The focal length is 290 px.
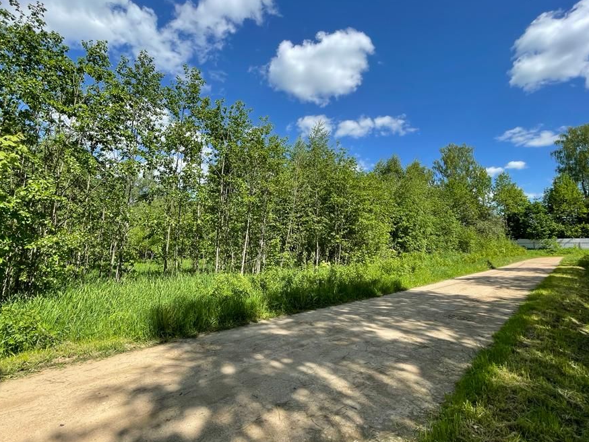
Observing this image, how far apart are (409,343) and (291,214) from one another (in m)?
8.82

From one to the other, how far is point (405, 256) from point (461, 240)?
47.1 ft

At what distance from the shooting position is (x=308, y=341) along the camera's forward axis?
4.11m

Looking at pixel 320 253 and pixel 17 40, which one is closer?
pixel 17 40

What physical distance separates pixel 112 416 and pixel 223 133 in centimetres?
989

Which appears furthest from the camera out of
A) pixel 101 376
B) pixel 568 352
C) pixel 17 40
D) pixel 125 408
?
pixel 17 40

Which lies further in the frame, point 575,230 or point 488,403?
point 575,230

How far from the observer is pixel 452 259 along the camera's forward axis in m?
18.2

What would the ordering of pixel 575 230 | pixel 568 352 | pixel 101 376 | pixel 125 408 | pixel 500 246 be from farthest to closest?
pixel 575 230 > pixel 500 246 > pixel 568 352 > pixel 101 376 > pixel 125 408

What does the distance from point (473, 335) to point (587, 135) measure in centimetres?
4783

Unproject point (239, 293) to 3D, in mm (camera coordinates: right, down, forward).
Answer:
(-1170, 1512, 6067)

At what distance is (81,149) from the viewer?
6.39 m

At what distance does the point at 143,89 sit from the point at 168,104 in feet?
2.92

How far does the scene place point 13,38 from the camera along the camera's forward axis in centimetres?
515

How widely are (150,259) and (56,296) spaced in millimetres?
10518

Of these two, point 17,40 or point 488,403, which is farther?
point 17,40

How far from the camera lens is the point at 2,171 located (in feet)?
14.7

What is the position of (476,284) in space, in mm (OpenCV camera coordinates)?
(6088, 2127, 10090)

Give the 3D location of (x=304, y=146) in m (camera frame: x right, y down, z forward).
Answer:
(0.61, -4.70, 18.05)

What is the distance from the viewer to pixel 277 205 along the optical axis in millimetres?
12472

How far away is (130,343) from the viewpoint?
12.7 ft

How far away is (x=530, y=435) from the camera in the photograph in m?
2.13

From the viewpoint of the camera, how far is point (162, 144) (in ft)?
29.6
